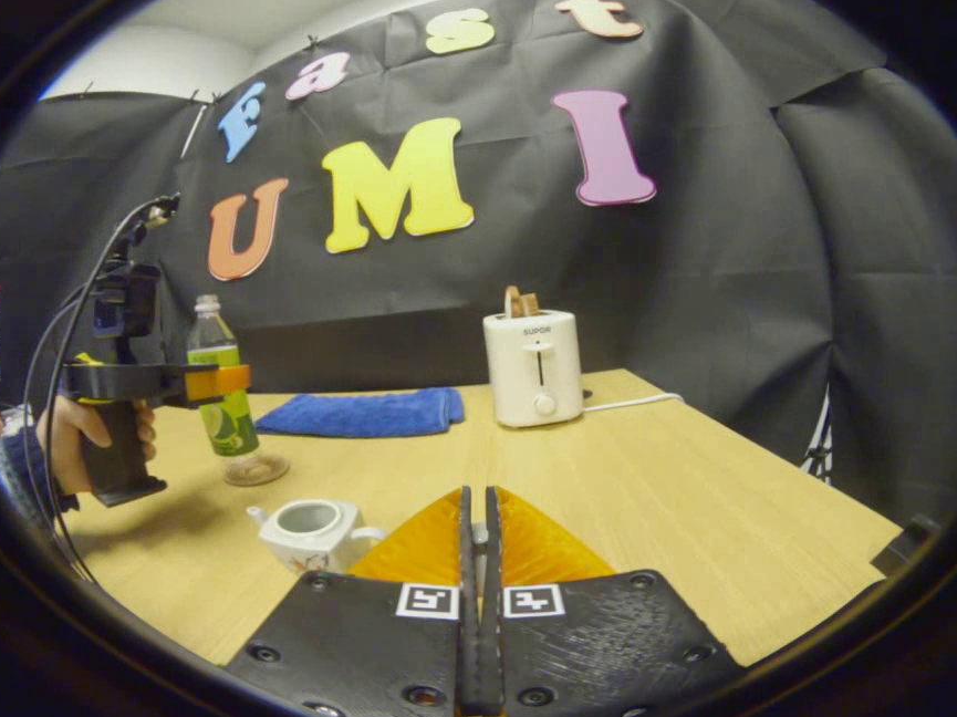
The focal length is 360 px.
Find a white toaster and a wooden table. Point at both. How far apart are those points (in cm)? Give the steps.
White toaster: at (533, 367), depth ≈ 45.9 cm
Wooden table: at (710, 504), depth ≈ 21.1 cm
Difference across the image ≈ 15.7 cm
Depth difference = 45.9 − 21.1 = 24.8 cm
Distance = √(difference across the image² + depth difference²) = √(15.7² + 24.8²) = 29.4 cm
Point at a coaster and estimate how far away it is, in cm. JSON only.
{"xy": [260, 470], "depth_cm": 33.2}
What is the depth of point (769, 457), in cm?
24.5
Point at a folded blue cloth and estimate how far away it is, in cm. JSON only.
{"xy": [364, 411], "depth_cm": 55.3}
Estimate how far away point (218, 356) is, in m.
0.27
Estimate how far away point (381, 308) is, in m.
0.71
